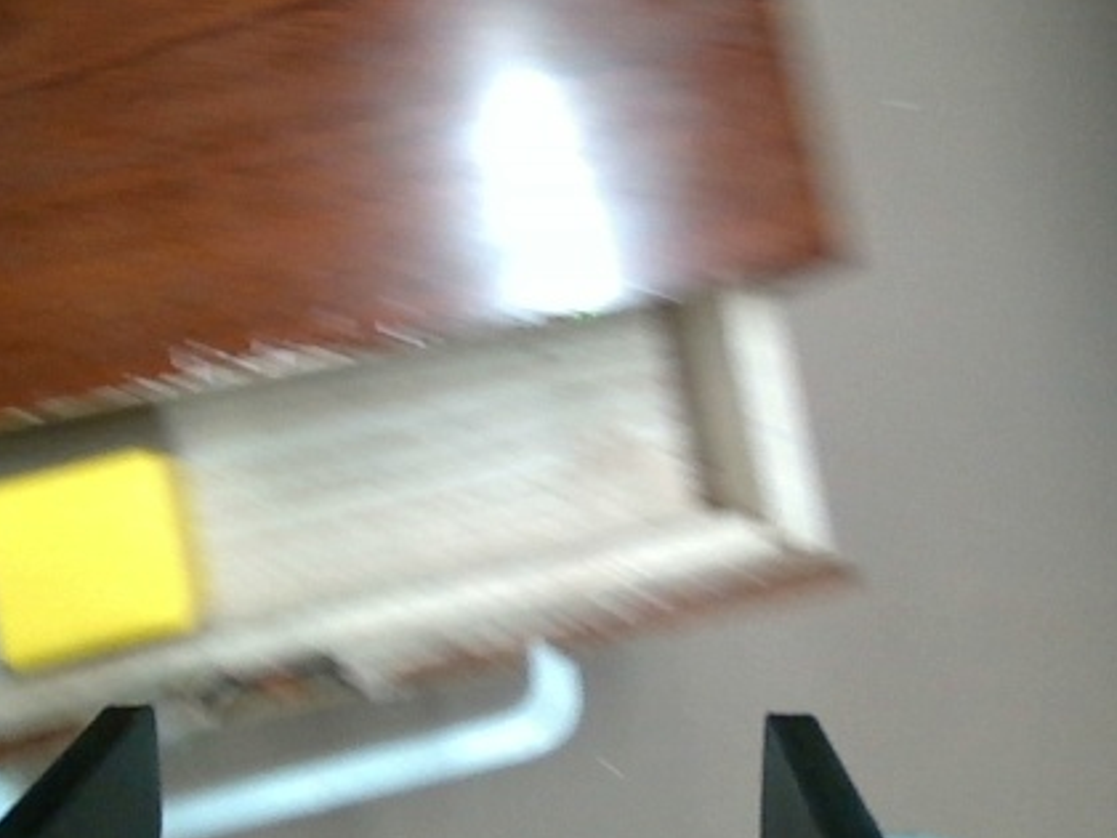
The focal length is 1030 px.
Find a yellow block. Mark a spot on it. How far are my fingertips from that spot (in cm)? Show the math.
Where the fingertips would meet: pixel (470, 738), depth ≈ 16.4 cm
Yellow block: pixel (81, 559), depth ≈ 27.4 cm
Forward = object depth − fingertip depth = 27.4 − 16.4 = 11.0 cm
Right of the fingertips ≈ -11.2 cm
Down from the fingertips ≈ -0.7 cm
Distance = √(forward² + right² + down²) = √(11.0² + (-11.2)² + (-0.7)²) = 15.7 cm
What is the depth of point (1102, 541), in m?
0.511
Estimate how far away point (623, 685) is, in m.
0.463
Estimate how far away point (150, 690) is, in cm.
27.4
